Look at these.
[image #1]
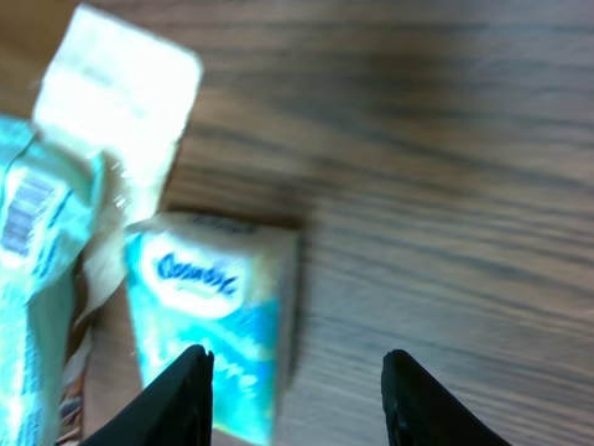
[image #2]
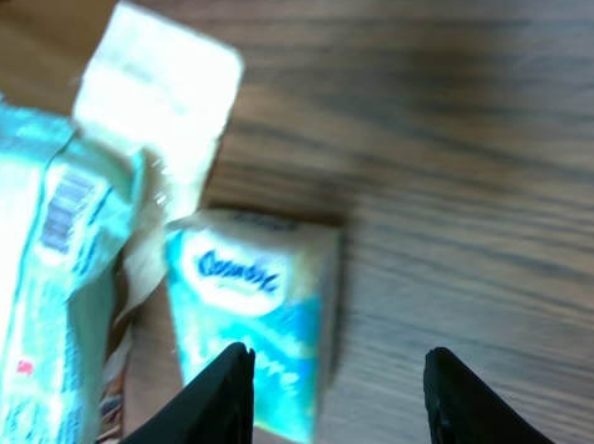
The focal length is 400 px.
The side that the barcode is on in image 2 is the left.
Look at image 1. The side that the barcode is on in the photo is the left.
